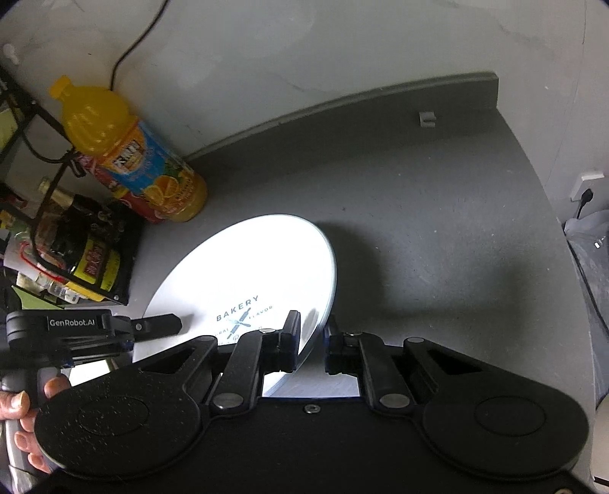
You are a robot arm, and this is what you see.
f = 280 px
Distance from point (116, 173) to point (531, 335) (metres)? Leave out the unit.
0.466
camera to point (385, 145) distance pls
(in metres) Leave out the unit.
0.312
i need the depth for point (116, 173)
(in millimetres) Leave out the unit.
276
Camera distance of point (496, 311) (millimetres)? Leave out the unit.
198
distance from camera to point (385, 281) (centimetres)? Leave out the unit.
24.7
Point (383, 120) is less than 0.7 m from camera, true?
Yes.
